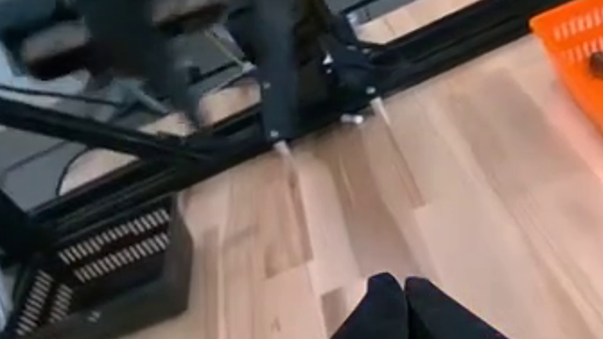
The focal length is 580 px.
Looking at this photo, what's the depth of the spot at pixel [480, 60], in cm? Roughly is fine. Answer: 58cm
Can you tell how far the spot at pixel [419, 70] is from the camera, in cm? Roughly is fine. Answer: 59cm
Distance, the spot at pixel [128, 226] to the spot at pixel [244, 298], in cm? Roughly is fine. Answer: 15cm
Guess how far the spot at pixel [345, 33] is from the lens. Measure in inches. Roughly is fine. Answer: 26in
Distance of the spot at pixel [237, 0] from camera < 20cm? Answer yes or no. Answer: no
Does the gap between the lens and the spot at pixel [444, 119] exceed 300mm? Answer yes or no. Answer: yes
